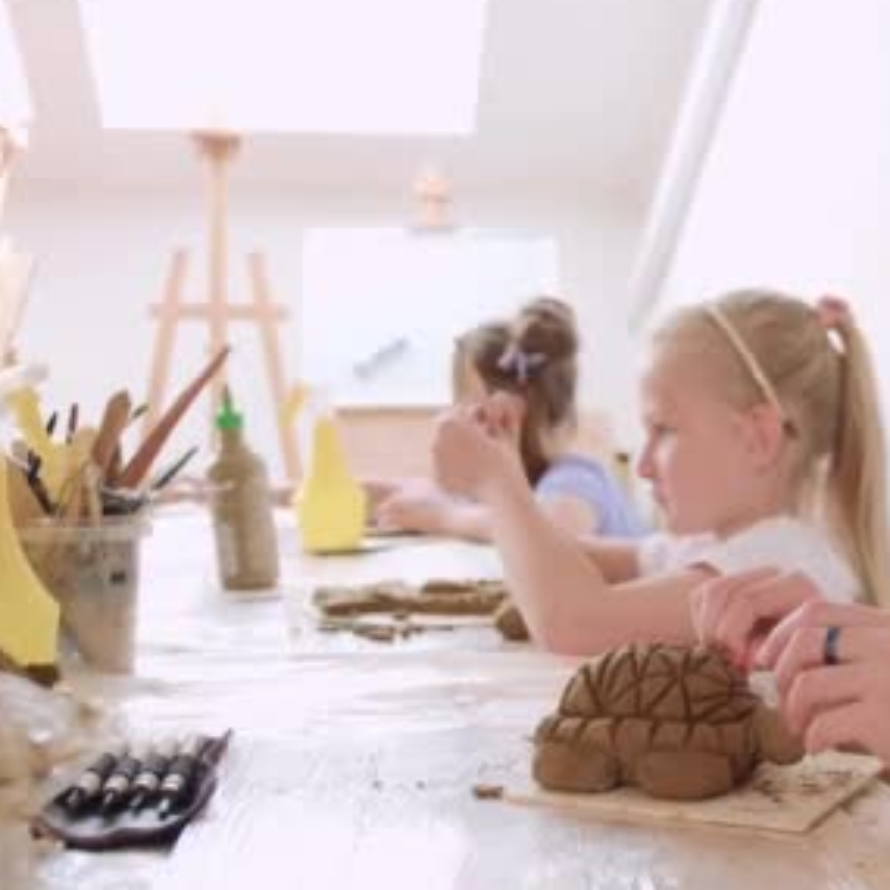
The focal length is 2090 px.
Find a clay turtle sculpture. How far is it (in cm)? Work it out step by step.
Pixel: (660, 726)
Endpoints: (535, 732), (782, 722)
Size in pixels = sqrt((782 - 535)^2 + (732 - 722)^2) = 247 px
Physical size: about 14.4 cm
Distance from the camera = focal length * physical size / size in pixels = 2090 * 14.4 / 247 = 121.8 cm
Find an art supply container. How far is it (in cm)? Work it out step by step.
Pixel: (92, 585)
Endpoints: (76, 526), (113, 669)
Size in pixels = sqrt((113 - 76)^2 + (669 - 526)^2) = 148 px
Physical size: about 11.6 cm
Distance from the camera = focal length * physical size / size in pixels = 2090 * 11.6 / 148 = 163.8 cm
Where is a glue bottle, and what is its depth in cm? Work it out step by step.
Pixel: (242, 507)
Endpoints: (226, 388), (251, 588)
Size in pixels = sqrt((251 - 226)^2 + (588 - 388)^2) = 202 px
Physical size: about 21.2 cm
Distance from the camera = focal length * physical size / size in pixels = 2090 * 21.2 / 202 = 219.3 cm
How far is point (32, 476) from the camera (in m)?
1.63
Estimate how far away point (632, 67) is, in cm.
474.3
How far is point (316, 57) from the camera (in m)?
4.95
